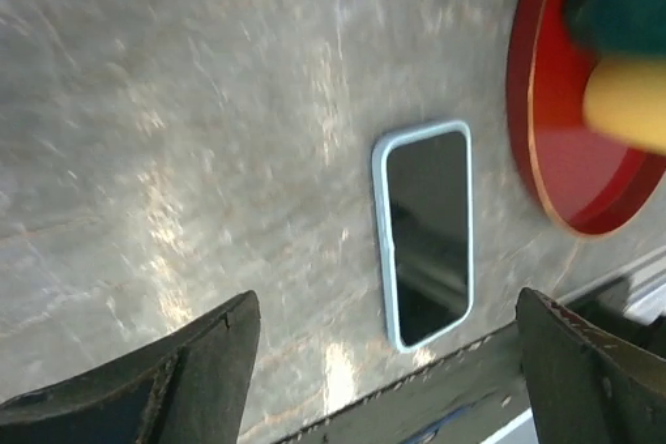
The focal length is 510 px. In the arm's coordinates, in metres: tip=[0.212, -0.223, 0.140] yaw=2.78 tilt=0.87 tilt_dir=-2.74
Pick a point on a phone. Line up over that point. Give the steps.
Phone: at (419, 162)
Where the gripper would land: (210, 212)
Offset right in the image ≈ 0.129 m
Offset up in the image ≈ 0.009 m
Image right, in the arm's axes = (cos(yaw), sin(yaw)) = (cos(2.78), sin(2.78)) = (-0.935, 0.354)
Image up, in the arm's axes = (-sin(yaw), cos(yaw)) = (-0.354, -0.935)
Move = offset right · image right + offset up · image up = 0.129 · (-0.935, 0.354) + 0.009 · (-0.354, -0.935) = (-0.124, 0.037) m
Goal = tip + move = (0.212, -0.223) + (-0.124, 0.037) = (0.088, -0.186) m
Length of the move = √((-0.124)² + 0.037²) = 0.129 m
Lined up to begin with (within 0.02 m)? 0.129 ≥ 0.02, so no
